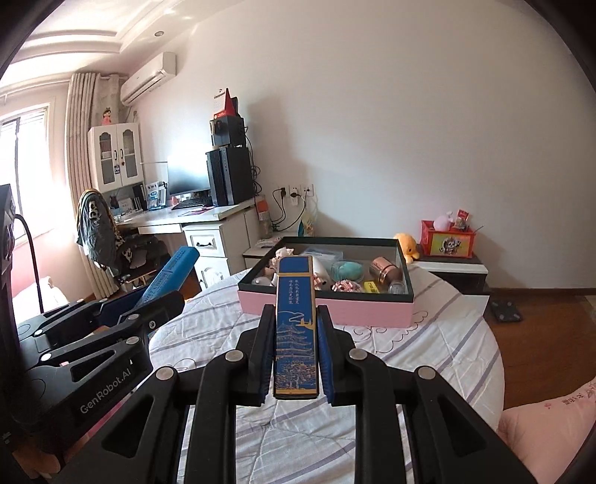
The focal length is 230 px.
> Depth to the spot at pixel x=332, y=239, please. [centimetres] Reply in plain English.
The spot at pixel x=332, y=239 appears at a camera distance of 53.7cm.
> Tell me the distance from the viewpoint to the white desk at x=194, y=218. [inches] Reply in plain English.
In this image, the depth of the white desk at x=194, y=218 is roughly 48.9in.
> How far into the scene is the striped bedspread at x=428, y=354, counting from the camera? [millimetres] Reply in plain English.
The range from the camera to the striped bedspread at x=428, y=354 is 247mm.
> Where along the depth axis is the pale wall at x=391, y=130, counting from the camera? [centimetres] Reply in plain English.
The distance from the camera to the pale wall at x=391, y=130 is 118.0cm.
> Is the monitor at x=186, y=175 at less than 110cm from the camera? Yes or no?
no
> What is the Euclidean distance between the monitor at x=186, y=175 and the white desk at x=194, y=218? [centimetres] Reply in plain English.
A straight line from the monitor at x=186, y=175 to the white desk at x=194, y=218 would be 61.9cm long.
